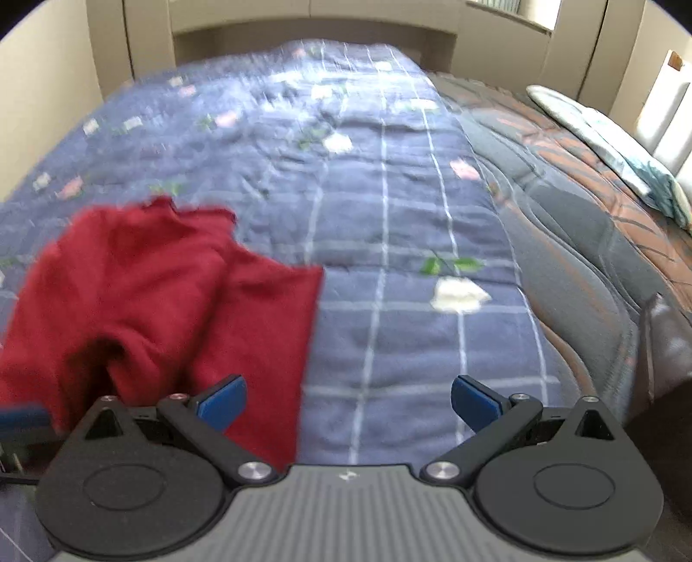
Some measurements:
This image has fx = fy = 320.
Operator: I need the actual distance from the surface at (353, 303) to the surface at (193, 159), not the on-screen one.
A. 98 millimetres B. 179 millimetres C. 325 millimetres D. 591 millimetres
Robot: C
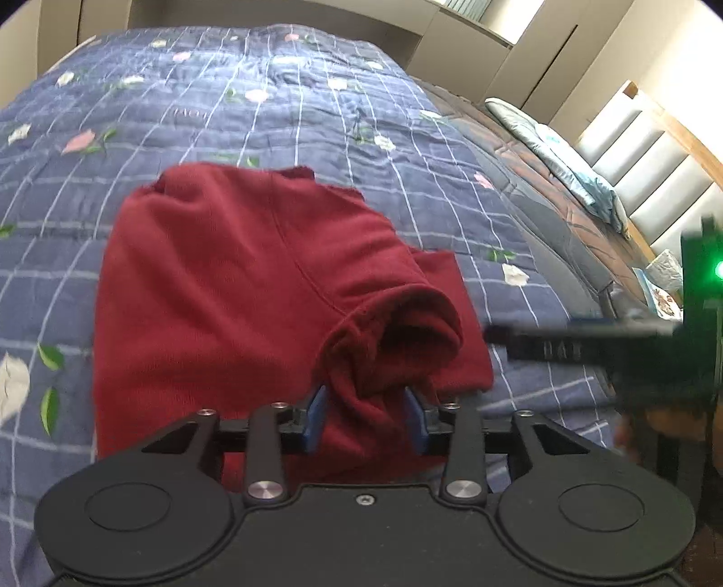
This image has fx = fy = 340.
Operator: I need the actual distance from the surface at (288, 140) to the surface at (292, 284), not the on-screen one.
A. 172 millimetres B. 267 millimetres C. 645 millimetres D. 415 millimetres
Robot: B
